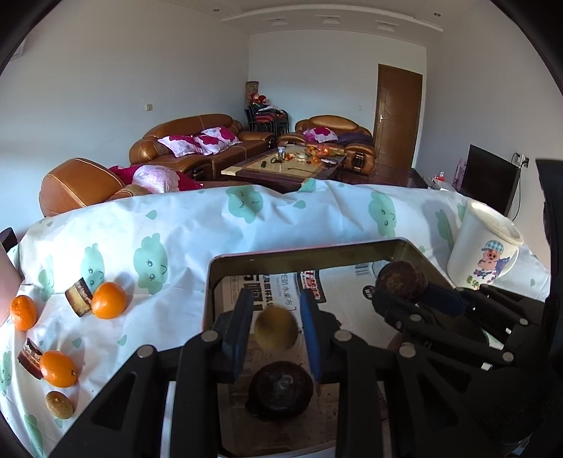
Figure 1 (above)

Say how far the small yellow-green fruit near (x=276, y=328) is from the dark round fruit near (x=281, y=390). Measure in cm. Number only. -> 4.6
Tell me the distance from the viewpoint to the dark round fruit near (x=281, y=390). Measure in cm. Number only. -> 10.5
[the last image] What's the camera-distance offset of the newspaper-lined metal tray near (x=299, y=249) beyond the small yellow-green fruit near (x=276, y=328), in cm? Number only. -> 8.5
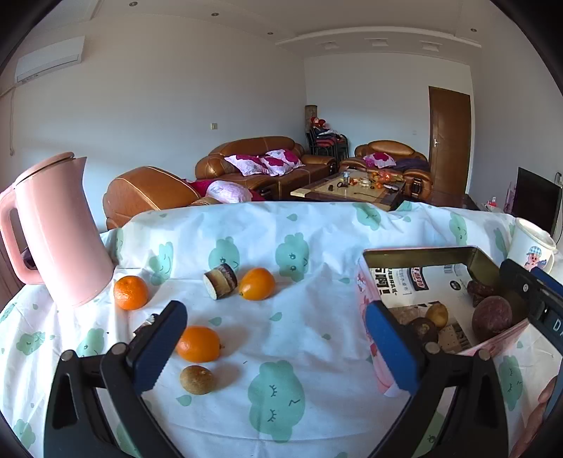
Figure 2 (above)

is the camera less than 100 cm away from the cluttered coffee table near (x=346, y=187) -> no
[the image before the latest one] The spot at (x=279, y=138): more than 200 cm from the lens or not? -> yes
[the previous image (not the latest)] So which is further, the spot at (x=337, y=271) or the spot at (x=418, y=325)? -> spot at (x=337, y=271)
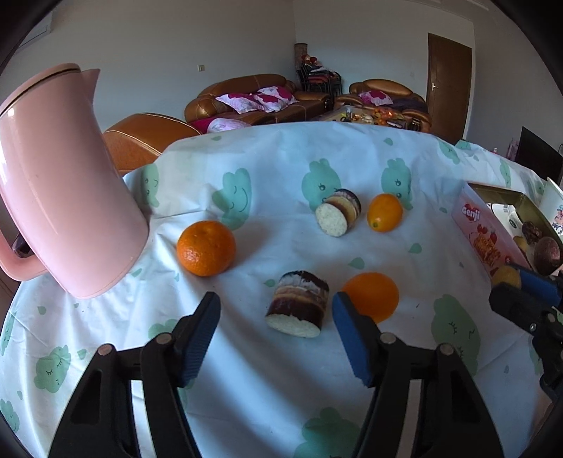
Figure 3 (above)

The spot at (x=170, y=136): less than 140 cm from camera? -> yes
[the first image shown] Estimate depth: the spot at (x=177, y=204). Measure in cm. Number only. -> 22.1
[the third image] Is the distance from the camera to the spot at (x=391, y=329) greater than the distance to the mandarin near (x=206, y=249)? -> no
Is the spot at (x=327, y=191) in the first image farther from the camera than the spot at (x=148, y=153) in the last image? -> no
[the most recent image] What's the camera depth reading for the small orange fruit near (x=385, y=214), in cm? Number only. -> 17.2
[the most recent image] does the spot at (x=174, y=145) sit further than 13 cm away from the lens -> yes
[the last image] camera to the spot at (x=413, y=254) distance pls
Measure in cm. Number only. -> 16.3
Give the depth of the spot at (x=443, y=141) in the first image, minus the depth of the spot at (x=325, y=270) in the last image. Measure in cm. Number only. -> 207.1
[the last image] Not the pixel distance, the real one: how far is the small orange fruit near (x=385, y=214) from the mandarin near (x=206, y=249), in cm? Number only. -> 15.1
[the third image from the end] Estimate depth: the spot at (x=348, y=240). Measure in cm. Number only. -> 23.6
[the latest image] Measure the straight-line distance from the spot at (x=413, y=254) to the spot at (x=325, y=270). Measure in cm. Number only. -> 8.4
